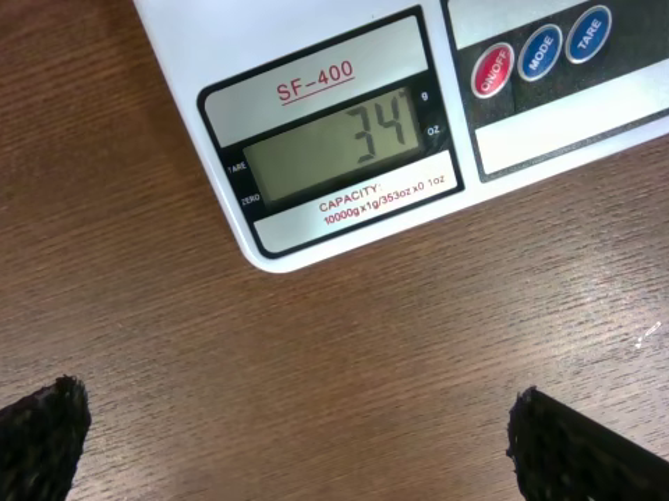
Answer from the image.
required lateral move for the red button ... right
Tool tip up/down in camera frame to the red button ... up
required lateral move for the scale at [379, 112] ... right
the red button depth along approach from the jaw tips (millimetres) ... 73
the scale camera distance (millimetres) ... 136
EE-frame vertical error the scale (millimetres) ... 50 up
